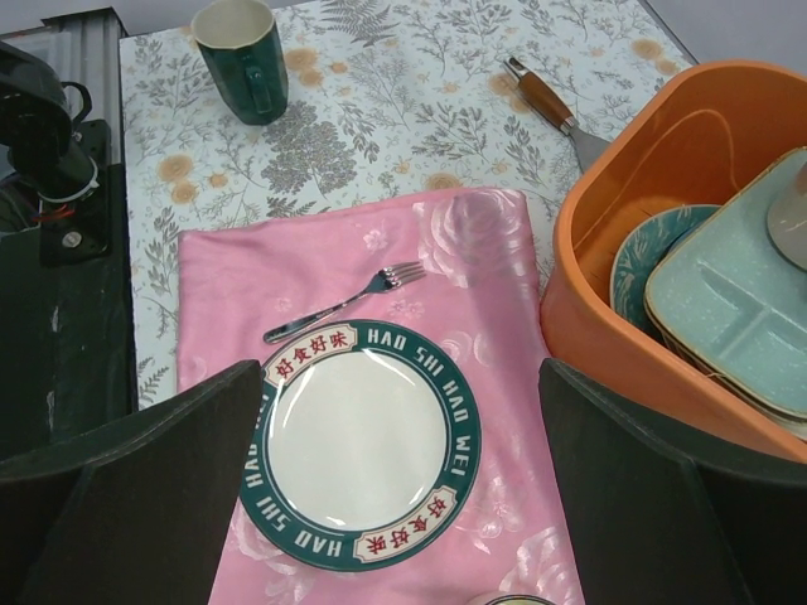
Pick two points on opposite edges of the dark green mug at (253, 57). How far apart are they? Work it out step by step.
Physical span ≈ 7.9 cm
Edge pixels: (211, 76), (281, 45)
Span in the image = √((281 - 211)² + (76 - 45)²) = 77 px
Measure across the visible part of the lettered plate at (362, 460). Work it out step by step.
Physical span ≈ 19.6 cm
Edge pixels: (341, 570), (389, 324)
Span in the image = √((389 - 341)² + (570 - 324)²) = 251 px
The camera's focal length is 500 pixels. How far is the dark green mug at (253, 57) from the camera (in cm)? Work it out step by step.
Distance from the camera = focal length × physical span / span in the image = 500 × 7.9 / 77 = 51.3 cm
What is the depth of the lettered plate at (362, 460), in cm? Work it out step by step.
Distance from the camera = focal length × physical span / span in the image = 500 × 19.6 / 251 = 39.0 cm
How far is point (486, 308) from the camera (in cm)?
45.6
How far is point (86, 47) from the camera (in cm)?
65.9
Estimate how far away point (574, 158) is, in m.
0.554
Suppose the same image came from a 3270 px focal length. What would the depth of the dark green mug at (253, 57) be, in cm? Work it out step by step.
Distance from the camera = focal length × physical span / span in the image = 3270 × 7.9 / 77 = 335.5 cm
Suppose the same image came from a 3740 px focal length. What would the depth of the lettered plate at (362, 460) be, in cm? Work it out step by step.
Distance from the camera = focal length × physical span / span in the image = 3740 × 19.6 / 251 = 292.0 cm
